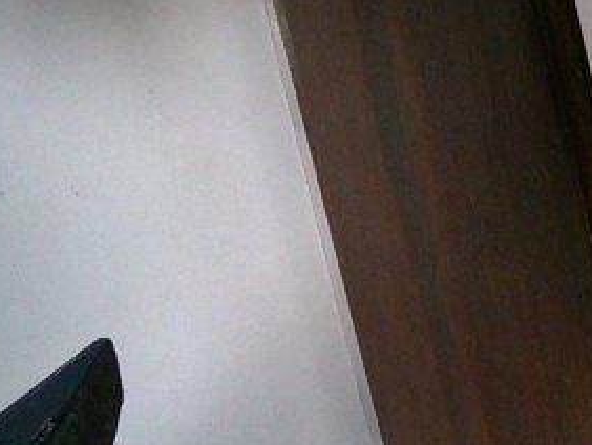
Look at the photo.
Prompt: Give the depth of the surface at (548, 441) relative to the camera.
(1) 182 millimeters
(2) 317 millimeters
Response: 1

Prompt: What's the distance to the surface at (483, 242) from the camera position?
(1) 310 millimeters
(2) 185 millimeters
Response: 2

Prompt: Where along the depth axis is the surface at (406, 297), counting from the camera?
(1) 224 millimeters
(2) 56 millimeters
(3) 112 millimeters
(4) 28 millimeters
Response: 1

